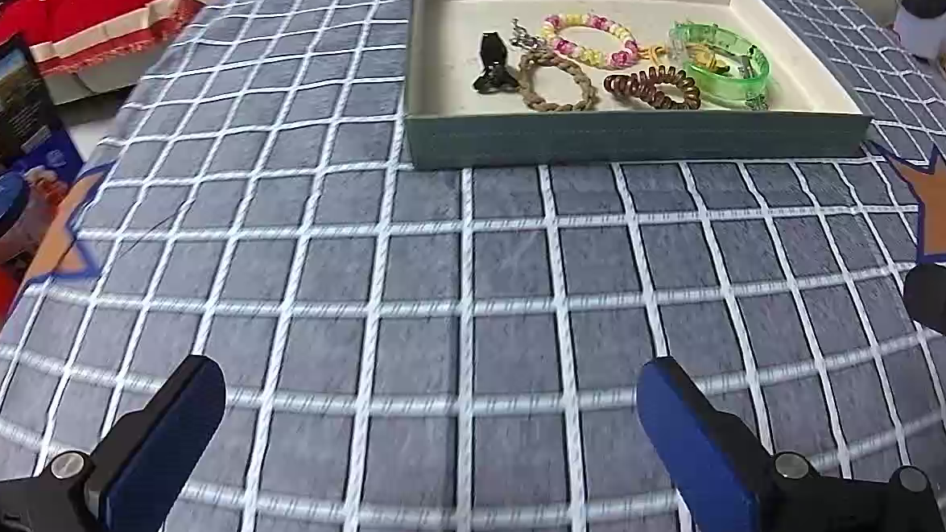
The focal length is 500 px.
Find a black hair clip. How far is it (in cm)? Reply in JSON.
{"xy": [494, 79], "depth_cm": 28.8}
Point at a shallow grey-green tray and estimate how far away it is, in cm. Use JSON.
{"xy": [458, 126], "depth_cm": 23.5}
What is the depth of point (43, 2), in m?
1.026
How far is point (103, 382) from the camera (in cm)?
18.9
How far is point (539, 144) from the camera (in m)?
0.242
